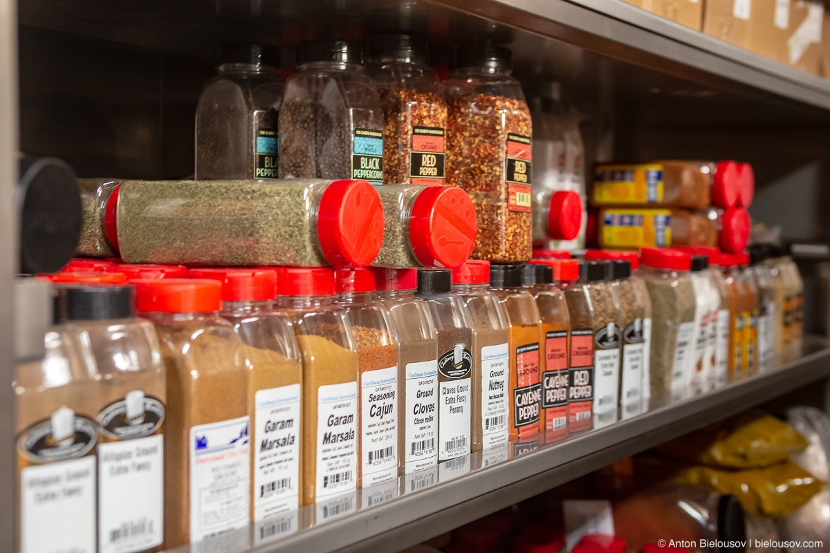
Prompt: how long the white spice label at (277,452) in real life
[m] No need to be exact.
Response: 0.10

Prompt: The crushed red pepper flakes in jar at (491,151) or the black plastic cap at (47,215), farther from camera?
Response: crushed red pepper flakes in jar

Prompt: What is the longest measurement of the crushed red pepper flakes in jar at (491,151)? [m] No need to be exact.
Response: 0.23

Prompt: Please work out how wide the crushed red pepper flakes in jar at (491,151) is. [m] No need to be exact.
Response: 0.09

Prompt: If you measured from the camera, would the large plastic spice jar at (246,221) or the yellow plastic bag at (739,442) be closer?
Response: large plastic spice jar

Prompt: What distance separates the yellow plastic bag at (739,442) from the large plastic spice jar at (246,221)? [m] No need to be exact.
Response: 1.20

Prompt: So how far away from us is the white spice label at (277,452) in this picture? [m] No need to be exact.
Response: 1.03

